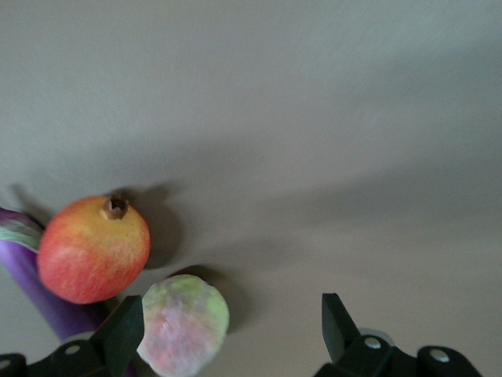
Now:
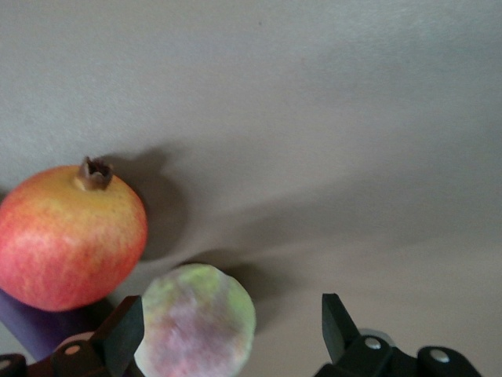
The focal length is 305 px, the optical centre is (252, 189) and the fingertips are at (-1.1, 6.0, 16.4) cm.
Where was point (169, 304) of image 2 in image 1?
[162, 305]
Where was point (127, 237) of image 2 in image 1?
[135, 254]
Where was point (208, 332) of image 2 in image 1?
[189, 328]
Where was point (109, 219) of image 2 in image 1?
[123, 241]
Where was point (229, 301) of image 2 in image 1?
[207, 305]
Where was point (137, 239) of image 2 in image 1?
[142, 256]
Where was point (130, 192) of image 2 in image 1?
[140, 219]
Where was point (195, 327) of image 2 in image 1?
[180, 323]
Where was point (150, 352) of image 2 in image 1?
[145, 339]
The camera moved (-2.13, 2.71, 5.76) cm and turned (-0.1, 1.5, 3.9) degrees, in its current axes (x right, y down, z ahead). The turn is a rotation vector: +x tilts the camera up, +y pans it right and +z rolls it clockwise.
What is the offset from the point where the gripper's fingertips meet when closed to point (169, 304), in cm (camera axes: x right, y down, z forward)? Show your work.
In image 1: (162, 305)
Lens distortion: small
Corrected for the turn = (162, 305) rotated by (0.1, -1.5, -3.9) degrees = (161, 311)
Shift in x = 161 - 169 = -8 px, too small to triangulate
Estimated depth ≈ 16.9 cm
Right of the camera = (x - centre x) * depth / focal length = (169 - 252) * 16.9 / 305 = -4.6 cm
Down from the camera = (y - centre y) * depth / focal length = (304 - 189) * 16.9 / 305 = 6.4 cm
Offset = (right, down, depth) - fingertips = (-4.6, 6.4, 16.9) - (-1.1, 6.0, 16.4) = (-3.5, 0.4, 0.5) cm
Would the fingertips close on that exact spot? maybe
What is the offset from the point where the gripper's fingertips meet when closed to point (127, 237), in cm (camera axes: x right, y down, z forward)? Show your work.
In image 1: (135, 254)
Lens distortion: small
Corrected for the turn = (135, 254) rotated by (0.1, -1.5, -3.9) degrees = (131, 262)
Shift in y = 262 - 237 = 25 px
Pixels from centre = 262 - 189 = 73 px
Depth = (focal length * move down - pixels from centre * move ahead) / shift = (305 * 2.71 - 73 * 5.76) / 25 = (826.55 - 420.48) / 25 = 406.07 / 25 = 16.2 cm
Right of the camera = (x - centre x) * depth / focal length = (127 - 252) * 16.2 / 305 = -6.6 cm
Down from the camera = (y - centre y) * depth / focal length = (237 - 189) * 16.2 / 305 = 2.5 cm
Offset = (right, down, depth) - fingertips = (-6.6, 2.5, 16.2) - (-1.1, 6.0, 16.4) = (-5.5, -3.5, -0.2) cm
Would the fingertips close on that exact spot? no
